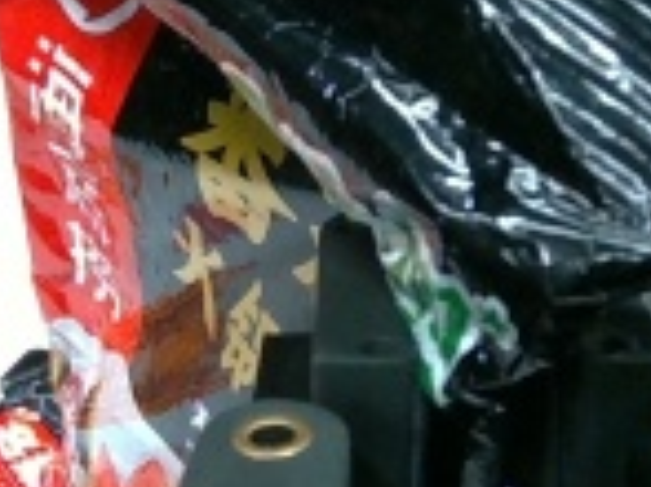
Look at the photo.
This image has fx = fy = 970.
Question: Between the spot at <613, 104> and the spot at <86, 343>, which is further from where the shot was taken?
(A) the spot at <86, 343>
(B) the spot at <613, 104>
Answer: A

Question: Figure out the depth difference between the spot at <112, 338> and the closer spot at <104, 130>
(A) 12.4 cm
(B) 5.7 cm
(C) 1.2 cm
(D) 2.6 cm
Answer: D

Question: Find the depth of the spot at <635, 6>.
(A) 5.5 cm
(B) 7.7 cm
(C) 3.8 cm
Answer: B

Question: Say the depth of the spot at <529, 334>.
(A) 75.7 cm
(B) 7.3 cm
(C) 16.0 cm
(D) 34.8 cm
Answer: B

